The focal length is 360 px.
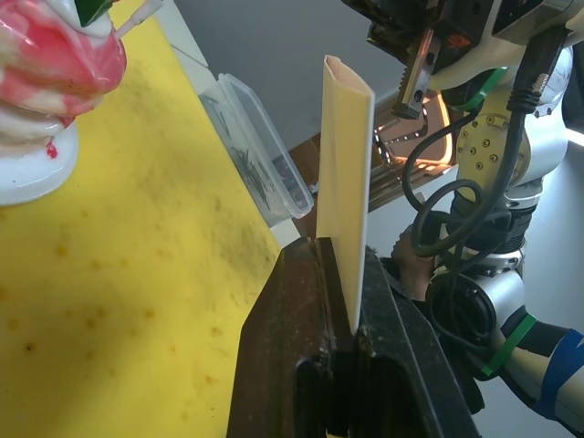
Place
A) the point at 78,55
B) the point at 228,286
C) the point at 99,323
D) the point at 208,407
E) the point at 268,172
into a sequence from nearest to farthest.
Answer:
the point at 78,55
the point at 99,323
the point at 208,407
the point at 228,286
the point at 268,172

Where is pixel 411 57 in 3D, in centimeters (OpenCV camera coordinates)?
(6.0, -8.4, 18.3)

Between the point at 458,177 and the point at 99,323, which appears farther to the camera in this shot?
the point at 458,177

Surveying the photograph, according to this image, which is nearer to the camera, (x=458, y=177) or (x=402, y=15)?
(x=402, y=15)

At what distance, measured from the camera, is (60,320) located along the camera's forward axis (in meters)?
0.141

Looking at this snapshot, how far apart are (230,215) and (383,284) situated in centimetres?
28.5

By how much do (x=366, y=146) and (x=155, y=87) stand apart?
327 millimetres

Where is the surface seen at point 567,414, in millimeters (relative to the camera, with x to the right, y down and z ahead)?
(216, 151, 286)

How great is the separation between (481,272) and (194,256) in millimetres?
253

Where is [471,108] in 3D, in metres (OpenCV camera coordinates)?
(0.107, -0.068, 0.215)

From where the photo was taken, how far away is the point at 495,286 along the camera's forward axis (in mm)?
323

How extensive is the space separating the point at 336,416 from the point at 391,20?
19.4 centimetres

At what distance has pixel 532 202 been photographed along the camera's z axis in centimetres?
29.3

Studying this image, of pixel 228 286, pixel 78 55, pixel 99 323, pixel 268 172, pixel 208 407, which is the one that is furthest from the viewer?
pixel 268 172

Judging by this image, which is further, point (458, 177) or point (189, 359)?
point (458, 177)

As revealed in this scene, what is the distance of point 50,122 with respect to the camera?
0.143 m

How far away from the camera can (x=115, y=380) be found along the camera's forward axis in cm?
15.0

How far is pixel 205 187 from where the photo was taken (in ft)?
1.064

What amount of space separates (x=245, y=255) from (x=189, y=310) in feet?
0.393

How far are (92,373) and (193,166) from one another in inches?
8.32

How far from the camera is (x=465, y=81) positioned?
18.7cm

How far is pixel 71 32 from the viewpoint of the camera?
0.125m

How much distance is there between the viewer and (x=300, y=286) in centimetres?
6.9
